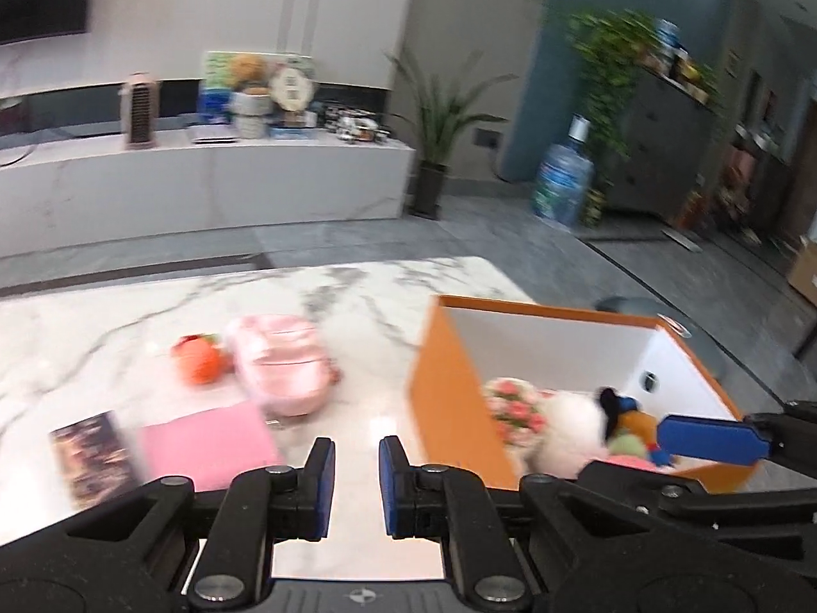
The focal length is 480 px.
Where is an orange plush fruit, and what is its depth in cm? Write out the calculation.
Location: (198, 358)
Opposite edges: (194, 334), (210, 384)
Apparent size = sqrt((210 - 194)**2 + (384 - 334)**2) = 52 px
Physical size ~ 4.8 cm
Distance from the camera = focal length * physical size / apparent size = 480 * 4.8 / 52 = 44.3 cm
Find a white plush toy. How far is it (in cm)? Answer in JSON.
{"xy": [569, 425], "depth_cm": 37.2}
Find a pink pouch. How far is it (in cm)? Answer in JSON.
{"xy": [282, 363], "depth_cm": 42.1}
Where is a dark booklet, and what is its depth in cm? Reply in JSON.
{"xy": [94, 458], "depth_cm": 31.5}
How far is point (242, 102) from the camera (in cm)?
143.1
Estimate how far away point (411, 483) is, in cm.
10.7
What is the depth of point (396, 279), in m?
0.661
